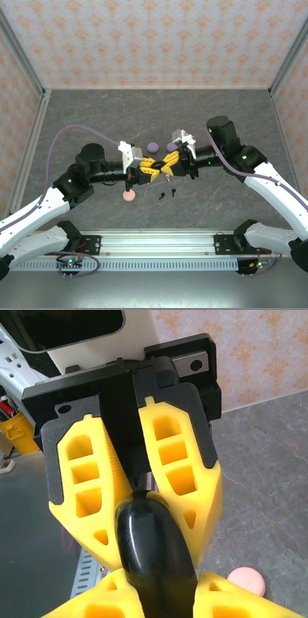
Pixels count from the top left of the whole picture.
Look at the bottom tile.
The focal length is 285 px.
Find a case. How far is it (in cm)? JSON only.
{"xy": [155, 564], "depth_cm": 7.9}
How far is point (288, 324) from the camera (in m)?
0.618
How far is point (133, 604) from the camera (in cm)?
7.0
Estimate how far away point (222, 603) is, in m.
0.071
